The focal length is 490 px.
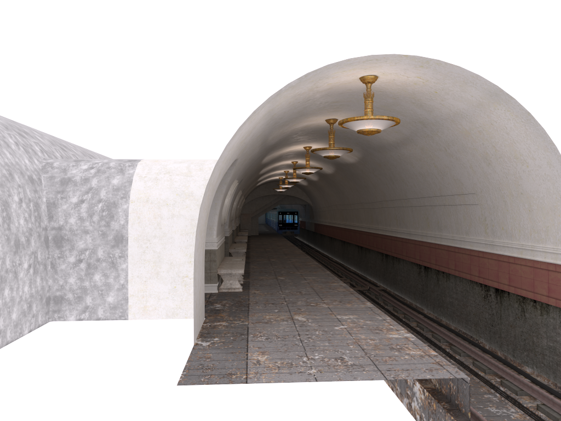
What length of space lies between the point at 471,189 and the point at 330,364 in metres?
5.98

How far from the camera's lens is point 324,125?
40.8ft

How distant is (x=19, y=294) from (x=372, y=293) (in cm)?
1174

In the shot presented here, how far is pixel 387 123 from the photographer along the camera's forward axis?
770 cm

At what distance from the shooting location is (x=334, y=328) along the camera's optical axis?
7517 mm

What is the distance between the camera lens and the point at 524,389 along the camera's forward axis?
7.42 meters

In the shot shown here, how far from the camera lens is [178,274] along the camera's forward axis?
8.24 m

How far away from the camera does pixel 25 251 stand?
7243 millimetres

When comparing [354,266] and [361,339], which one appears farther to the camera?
[354,266]

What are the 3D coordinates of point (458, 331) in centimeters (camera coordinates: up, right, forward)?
(-284, 417, 1137)

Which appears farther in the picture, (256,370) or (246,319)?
(246,319)

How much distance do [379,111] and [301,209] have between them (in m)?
34.7

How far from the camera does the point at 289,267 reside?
51.6ft

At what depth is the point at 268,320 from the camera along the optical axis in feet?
26.6

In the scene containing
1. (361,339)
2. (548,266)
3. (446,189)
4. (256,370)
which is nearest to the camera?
(256,370)

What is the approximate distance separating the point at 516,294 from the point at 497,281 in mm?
549

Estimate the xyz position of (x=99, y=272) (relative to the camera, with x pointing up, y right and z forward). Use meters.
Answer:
(-1.04, -3.03, 8.16)

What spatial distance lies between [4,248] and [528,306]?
851cm

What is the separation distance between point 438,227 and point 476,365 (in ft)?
14.5

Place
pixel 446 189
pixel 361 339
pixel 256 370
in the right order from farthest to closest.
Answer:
pixel 446 189
pixel 361 339
pixel 256 370

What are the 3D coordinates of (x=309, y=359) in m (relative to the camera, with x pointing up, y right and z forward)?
(-1.83, 0.36, 5.96)

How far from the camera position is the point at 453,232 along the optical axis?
11505mm

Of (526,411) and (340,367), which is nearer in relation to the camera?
(340,367)
